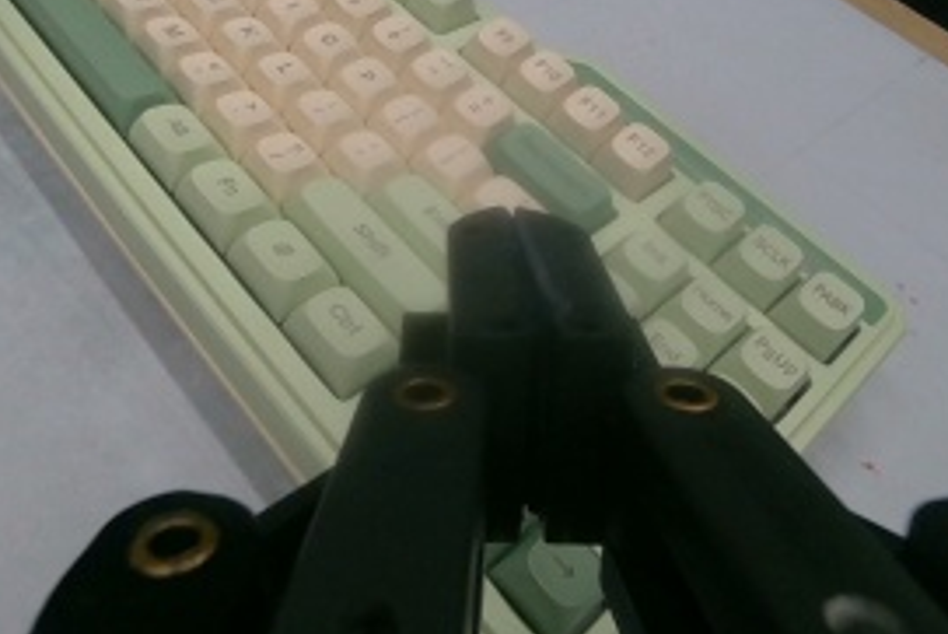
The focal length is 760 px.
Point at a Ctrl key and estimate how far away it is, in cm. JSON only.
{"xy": [341, 334], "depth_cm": 16.4}
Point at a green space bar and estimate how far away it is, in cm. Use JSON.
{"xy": [103, 61], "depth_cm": 20.3}
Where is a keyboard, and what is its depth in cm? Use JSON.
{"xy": [285, 99], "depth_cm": 21.0}
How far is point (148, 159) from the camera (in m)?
0.193
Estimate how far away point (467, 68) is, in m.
0.237
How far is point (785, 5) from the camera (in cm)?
38.6
